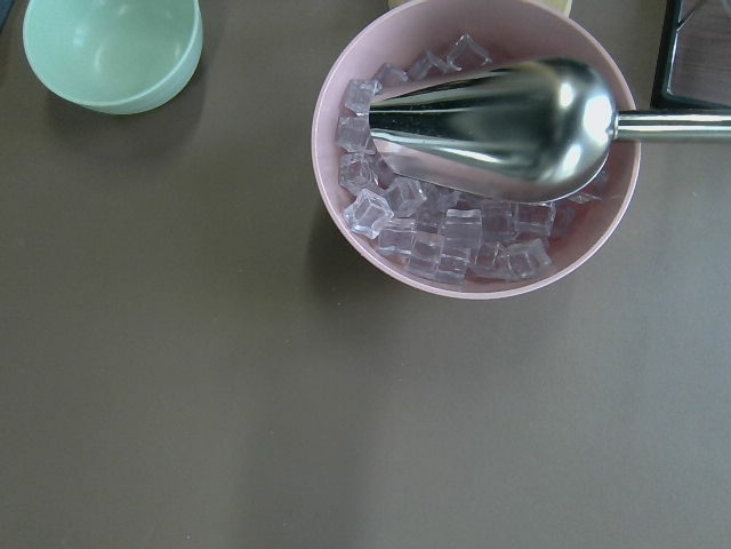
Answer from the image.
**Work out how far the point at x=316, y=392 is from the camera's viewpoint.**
around 399 mm

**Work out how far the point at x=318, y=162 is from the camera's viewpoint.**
around 330 mm

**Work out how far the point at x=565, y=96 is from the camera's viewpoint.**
around 306 mm

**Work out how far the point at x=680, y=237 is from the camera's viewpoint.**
around 402 mm

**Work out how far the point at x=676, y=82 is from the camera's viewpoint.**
around 417 mm

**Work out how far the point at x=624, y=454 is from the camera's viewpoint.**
around 380 mm

